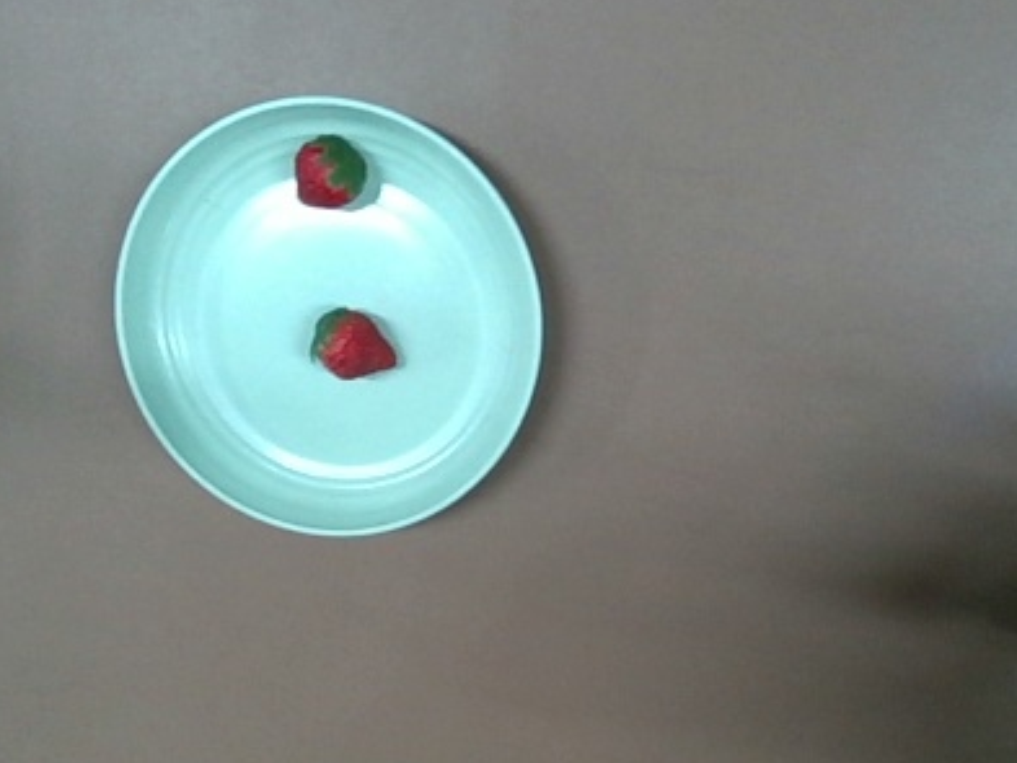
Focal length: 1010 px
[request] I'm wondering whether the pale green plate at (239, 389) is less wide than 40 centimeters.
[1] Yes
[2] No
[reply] 1
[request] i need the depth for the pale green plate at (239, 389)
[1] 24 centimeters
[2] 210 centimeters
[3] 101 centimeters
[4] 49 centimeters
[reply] 4
